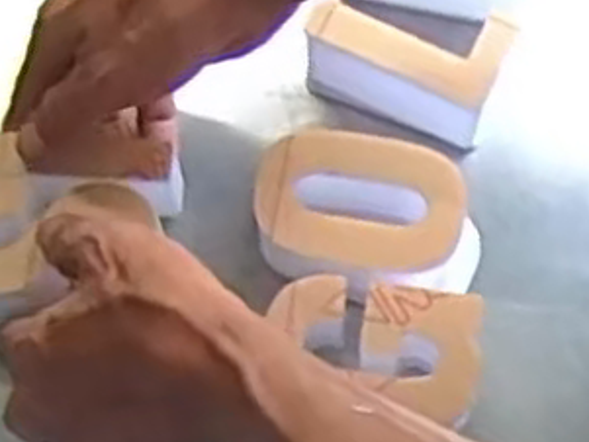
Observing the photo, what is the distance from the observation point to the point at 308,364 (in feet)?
1.412

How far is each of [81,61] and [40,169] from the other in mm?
62

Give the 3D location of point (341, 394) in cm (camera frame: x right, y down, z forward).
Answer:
(1.5, 5.3, 42.1)

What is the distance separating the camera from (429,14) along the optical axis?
0.638 metres

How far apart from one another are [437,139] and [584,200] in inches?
2.76

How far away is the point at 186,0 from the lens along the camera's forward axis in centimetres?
49.3

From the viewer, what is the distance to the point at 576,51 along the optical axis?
596mm

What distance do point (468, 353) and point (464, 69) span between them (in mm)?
126

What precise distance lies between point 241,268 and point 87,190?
3.19 inches

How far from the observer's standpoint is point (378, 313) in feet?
1.772

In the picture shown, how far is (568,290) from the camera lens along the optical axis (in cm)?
59.5

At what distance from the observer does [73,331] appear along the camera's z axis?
470mm

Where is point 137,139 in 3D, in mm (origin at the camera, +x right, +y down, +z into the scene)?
(-65, -34, 570)

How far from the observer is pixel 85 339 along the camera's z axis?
0.467 meters

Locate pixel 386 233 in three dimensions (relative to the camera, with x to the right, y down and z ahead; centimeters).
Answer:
(3.7, 0.5, 55.4)

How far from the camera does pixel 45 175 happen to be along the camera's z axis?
0.562 metres
